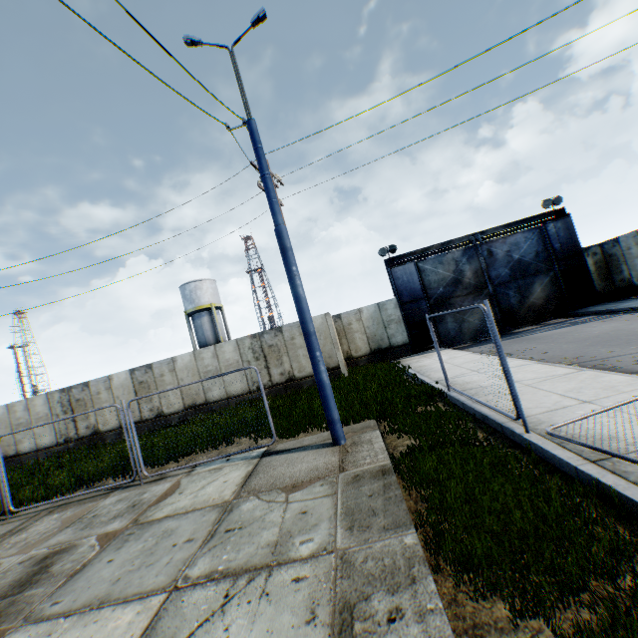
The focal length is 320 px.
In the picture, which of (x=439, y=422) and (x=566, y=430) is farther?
(x=439, y=422)

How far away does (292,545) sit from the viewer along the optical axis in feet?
12.7

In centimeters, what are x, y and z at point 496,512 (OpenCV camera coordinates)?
(200, 218, 358)

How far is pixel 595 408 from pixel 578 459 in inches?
73.6

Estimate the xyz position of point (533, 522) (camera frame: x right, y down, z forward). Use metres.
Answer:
(2.13, 2.02, 3.17)

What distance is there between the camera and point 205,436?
10820 mm

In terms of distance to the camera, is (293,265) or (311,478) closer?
(311,478)

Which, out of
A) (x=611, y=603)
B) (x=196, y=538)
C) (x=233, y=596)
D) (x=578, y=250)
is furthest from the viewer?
(x=578, y=250)

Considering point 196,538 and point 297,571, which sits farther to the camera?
point 196,538

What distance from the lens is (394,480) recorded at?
4.76 meters

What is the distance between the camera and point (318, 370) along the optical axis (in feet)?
23.2

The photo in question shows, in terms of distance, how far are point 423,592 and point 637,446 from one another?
337 centimetres

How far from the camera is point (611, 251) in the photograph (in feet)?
59.3

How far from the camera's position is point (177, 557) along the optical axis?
433cm

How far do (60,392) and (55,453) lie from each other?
326 centimetres

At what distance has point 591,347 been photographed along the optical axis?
10.1 meters

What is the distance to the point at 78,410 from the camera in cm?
1738

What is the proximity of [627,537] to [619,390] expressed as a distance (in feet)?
13.6

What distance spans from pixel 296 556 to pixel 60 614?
2.95 metres

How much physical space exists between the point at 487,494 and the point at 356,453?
112 inches

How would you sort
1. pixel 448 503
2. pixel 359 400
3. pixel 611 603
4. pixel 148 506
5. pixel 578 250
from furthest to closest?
pixel 578 250 > pixel 359 400 > pixel 148 506 > pixel 448 503 > pixel 611 603

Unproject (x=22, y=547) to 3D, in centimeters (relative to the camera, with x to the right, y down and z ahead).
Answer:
(-577, 445, 621)

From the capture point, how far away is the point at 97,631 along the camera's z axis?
336 centimetres
